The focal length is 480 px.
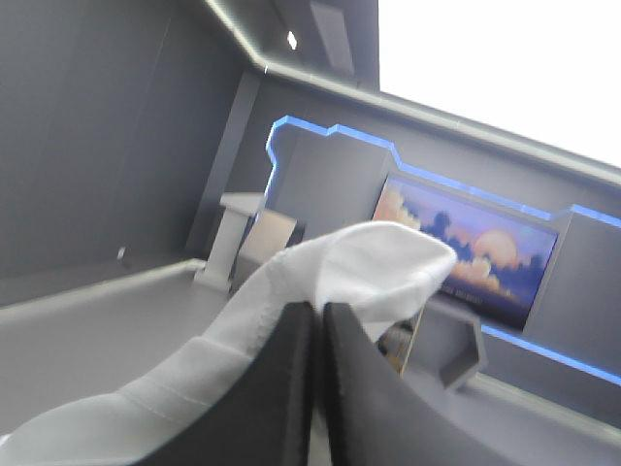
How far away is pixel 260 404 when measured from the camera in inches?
2.96

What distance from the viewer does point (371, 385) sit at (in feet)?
0.264

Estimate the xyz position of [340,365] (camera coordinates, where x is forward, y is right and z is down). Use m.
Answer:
(0.088, 0.006, 0.028)

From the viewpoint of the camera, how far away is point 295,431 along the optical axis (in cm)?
7.1

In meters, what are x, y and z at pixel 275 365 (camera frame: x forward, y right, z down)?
(0.087, -0.006, 0.028)

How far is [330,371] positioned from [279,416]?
2.8cm

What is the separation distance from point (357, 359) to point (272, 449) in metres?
0.031

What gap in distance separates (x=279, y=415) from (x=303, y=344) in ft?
0.082

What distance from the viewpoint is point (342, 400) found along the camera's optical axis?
0.254ft

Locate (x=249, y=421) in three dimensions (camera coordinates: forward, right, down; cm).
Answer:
(7.0, -0.9, 3.1)

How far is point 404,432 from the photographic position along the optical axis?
67 mm

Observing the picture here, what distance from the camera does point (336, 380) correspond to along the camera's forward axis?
86 millimetres

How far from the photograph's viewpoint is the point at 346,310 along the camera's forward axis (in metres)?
0.110

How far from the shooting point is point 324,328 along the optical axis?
108mm

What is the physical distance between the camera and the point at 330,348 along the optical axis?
98mm
